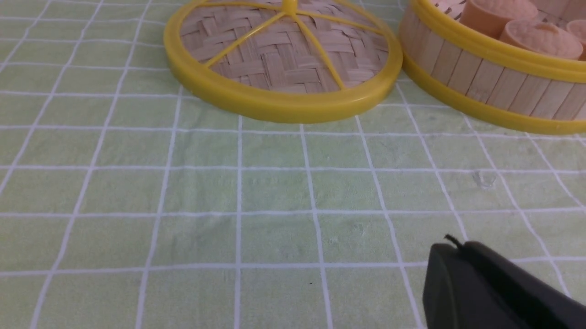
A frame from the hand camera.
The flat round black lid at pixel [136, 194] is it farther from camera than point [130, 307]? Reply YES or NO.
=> not in this picture
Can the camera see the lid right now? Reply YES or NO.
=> YES
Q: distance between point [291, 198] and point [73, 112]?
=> roughly 6.7 inches
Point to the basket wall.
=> [485, 77]
